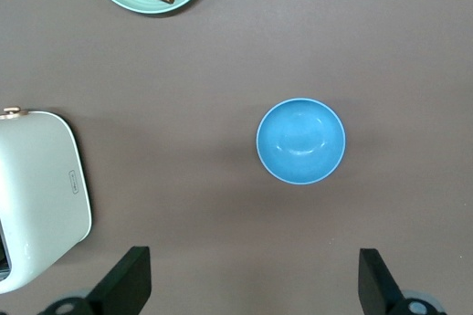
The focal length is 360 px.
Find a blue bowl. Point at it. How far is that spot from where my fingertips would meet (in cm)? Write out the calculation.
Where the fingertips would meet: at (256, 256), depth ≈ 16.4 cm
Blue bowl: at (300, 141), depth ≈ 57.2 cm
Ahead = object depth - fingertip depth = 57.2 - 16.4 = 40.8 cm
Right of the fingertips ≈ 4.6 cm
Down from the fingertips ≈ -3.1 cm
Straight-line distance = √(ahead² + right² + down²) = √(40.8² + 4.6² + (-3.1)²) = 41.2 cm
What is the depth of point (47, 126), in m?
0.537
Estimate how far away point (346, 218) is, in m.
0.609
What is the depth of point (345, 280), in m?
0.629
